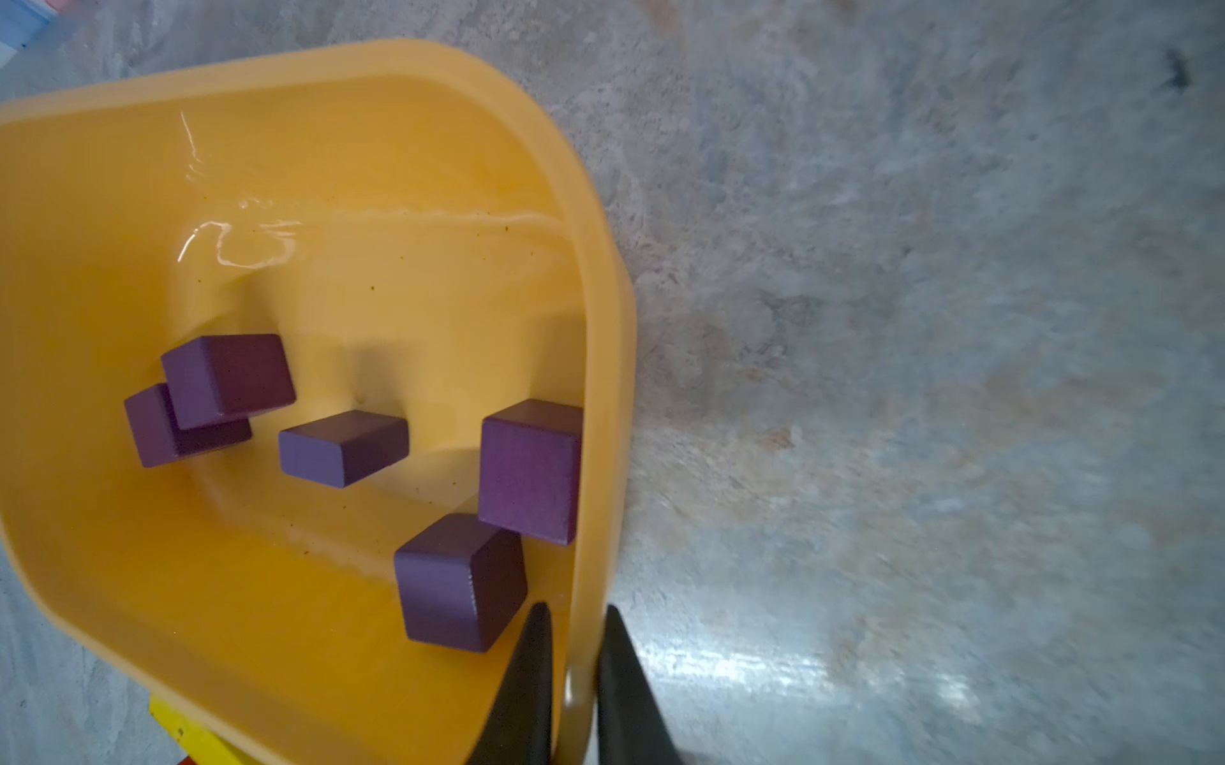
Any idea how wide the purple cube near column 461, row 575 is?
Answer: 3.8 cm.
Compute the depth of the purple cube near column 461, row 575 in camera coordinates.
Answer: 12.5 cm.
